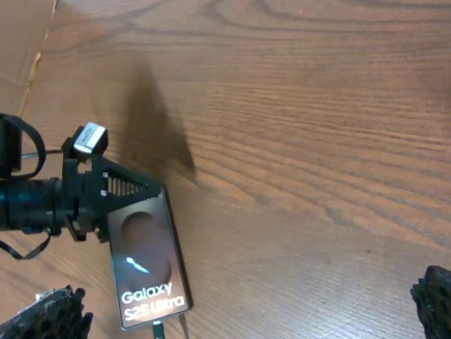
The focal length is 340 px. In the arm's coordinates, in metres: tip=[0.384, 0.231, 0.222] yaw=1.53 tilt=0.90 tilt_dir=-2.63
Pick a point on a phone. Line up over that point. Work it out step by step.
Phone: pixel (146, 255)
Where the gripper would land: (389, 297)
Gap right in the image: about -0.259 m
Gap up in the image: about 0.042 m
Image right, in the arm's axes = (cos(yaw), sin(yaw)) = (cos(1.53), sin(1.53)) = (0.041, 0.999)
Image up, in the arm's axes = (-sin(yaw), cos(yaw)) = (-0.999, 0.041)
Move = gap right * image right + gap up * image up = -0.259 * (0.041, 0.999) + 0.042 * (-0.999, 0.041) = (-0.053, -0.257) m
Target = tip + move = (0.384, 0.231) + (-0.053, -0.257) = (0.331, -0.026) m
Distance to move = sqrt((-0.053)^2 + (-0.257)^2) = 0.262 m
Lined up before the move (within 0.02 m)? 0.262 >= 0.02, so no
